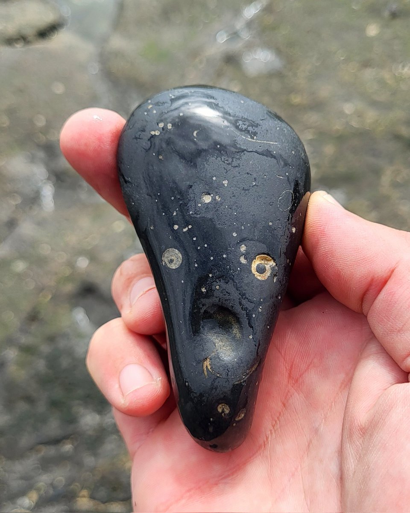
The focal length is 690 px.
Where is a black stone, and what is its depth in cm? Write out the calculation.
Location: (215, 240)
Opposite edges: (207, 89), (225, 450)
Span in the image = sqrt((225 - 207)**2 + (450 - 89)**2) = 361 px
Actual span ~ 10.8 cm
Depth = focal length * actual span / span in the image = 690 * 10.8 / 361 = 20.6 cm
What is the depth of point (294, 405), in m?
0.22
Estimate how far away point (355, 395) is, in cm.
20.7
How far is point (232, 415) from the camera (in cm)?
20.1
